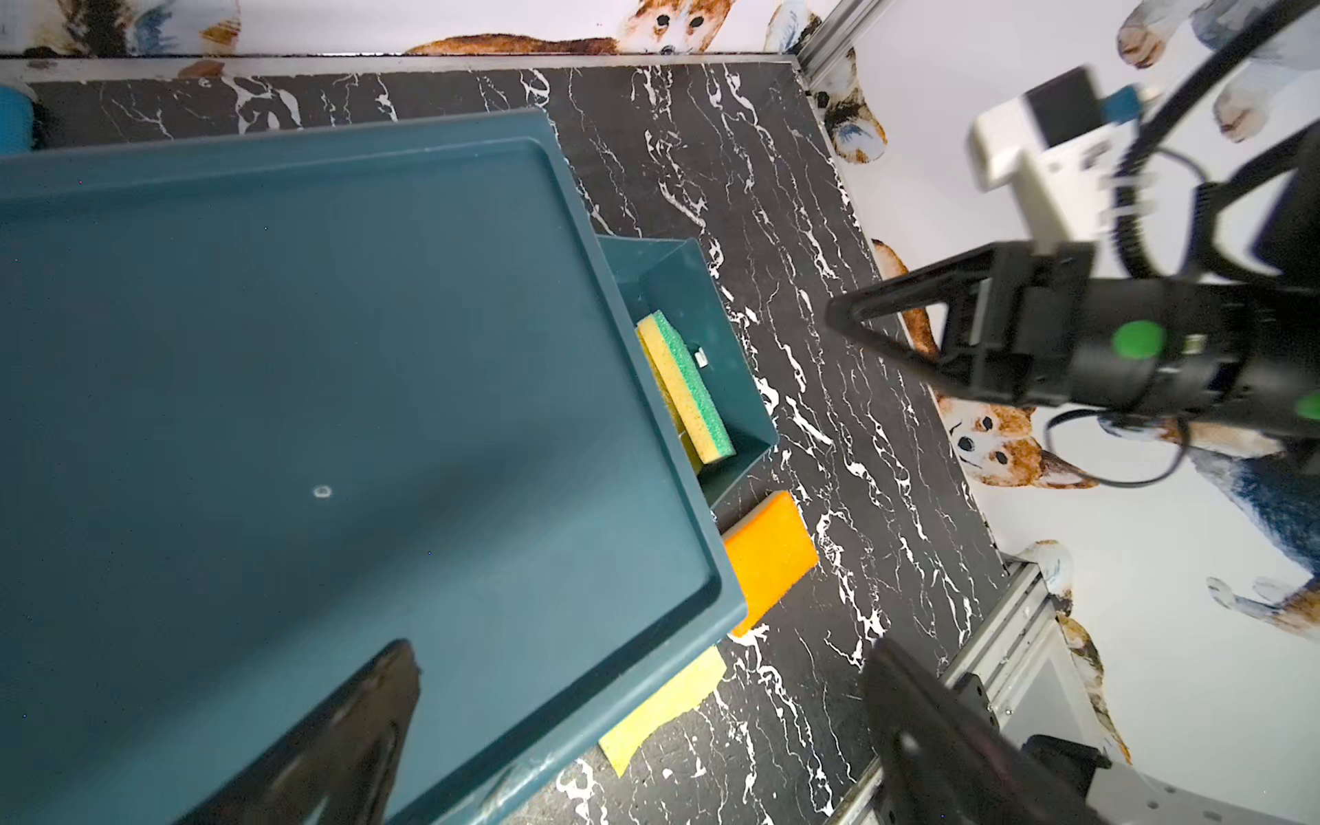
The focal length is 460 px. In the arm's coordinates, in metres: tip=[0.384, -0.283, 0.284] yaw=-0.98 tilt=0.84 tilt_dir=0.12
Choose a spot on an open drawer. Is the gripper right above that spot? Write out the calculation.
Open drawer: at (679, 275)
Spot straight below the gripper: (573, 624)
Offset right in the picture: about 0.145 m
Offset up in the picture: about 0.228 m
Picture right, in the arm's axes = (cos(yaw), sin(yaw)) = (cos(-0.98), sin(-0.98)) = (0.557, -0.830)
Picture up, in the arm's axes = (-sin(yaw), cos(yaw)) = (0.830, 0.557)
Move = offset right * picture right + offset up * picture up = 0.145 * (0.557, -0.830) + 0.228 * (0.830, 0.557) = (0.270, 0.007) m
Target = tip + move = (0.384, -0.283) + (0.270, 0.007) = (0.654, -0.276) m
Distance to move = sqrt(0.270^2 + 0.007^2) = 0.270 m
Lined up (within 0.02 m)? 0.270 >= 0.02, so no
